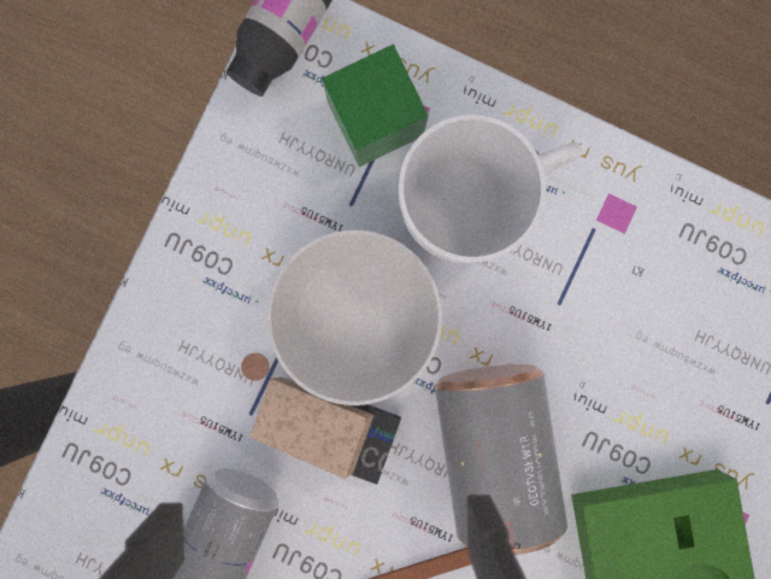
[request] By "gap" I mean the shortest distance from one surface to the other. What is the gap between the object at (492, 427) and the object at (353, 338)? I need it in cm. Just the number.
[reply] 1.5
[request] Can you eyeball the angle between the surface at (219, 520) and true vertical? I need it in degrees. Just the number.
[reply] 82
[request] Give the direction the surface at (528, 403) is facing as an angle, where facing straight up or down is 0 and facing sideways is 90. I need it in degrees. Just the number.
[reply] 29
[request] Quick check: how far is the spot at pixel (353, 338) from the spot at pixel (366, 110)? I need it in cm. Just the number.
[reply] 16.0
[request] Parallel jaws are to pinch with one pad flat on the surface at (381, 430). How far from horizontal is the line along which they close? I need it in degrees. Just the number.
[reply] 90
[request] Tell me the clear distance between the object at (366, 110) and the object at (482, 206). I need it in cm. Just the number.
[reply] 1.4
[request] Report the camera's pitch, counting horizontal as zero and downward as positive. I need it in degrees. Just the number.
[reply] 89
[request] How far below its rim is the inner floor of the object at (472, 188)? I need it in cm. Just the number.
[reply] 7.7
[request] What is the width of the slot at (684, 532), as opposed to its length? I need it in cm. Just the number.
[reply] 1.1
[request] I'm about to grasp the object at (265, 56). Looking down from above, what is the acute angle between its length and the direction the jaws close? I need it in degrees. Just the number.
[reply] 58
